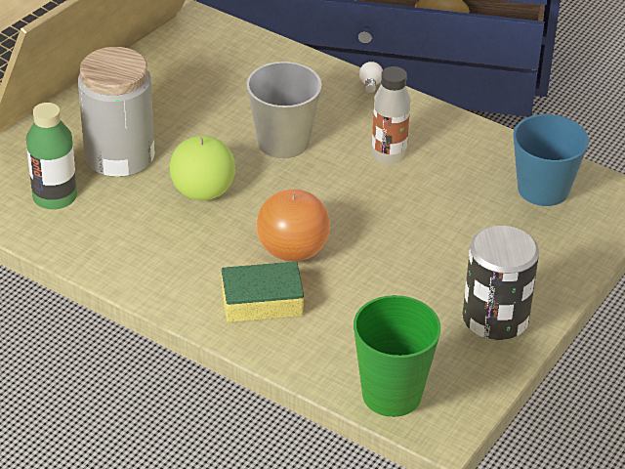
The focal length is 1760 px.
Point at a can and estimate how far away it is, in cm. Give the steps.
Pixel: (500, 282)
Edges: (493, 339), (507, 226)
Size in the image = √((507 − 493)² + (339 − 226)²) = 114 px
Real size ≈ 12.6 cm
Distance from the camera = focal length × real size ÷ size in the image = 1760 × 12.6 ÷ 114 = 194.5 cm
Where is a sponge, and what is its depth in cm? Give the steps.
Pixel: (262, 291)
Edges: (223, 294), (302, 288)
Size in the image = √((302 − 223)² + (294 − 288)²) = 79 px
Real size ≈ 8.7 cm
Distance from the camera = focal length × real size ÷ size in the image = 1760 × 8.7 ÷ 79 = 193.8 cm
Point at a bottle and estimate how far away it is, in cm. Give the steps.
Pixel: (51, 158)
Edges: (28, 158), (73, 153)
Size in the image = √((73 − 28)² + (158 − 153)²) = 45 px
Real size ≈ 5.1 cm
Distance from the camera = focal length × real size ÷ size in the image = 1760 × 5.1 ÷ 45 = 199.5 cm
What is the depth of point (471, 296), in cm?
190.5
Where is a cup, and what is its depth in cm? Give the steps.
Pixel: (395, 336)
Edges: (372, 410), (406, 296)
Size in the image = √((406 − 372)² + (410 − 296)²) = 119 px
Real size ≈ 12.5 cm
Distance from the camera = focal length × real size ÷ size in the image = 1760 × 12.5 ÷ 119 = 184.9 cm
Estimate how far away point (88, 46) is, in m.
2.186
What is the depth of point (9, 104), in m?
2.124
